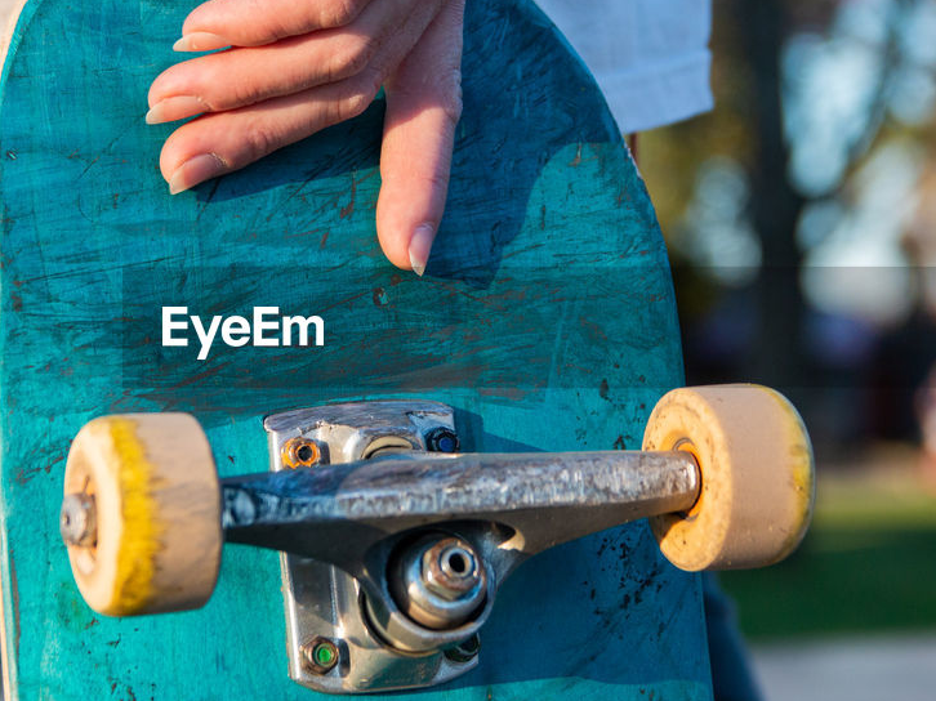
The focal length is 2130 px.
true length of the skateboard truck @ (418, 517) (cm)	20.5
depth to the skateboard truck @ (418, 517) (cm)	56.9
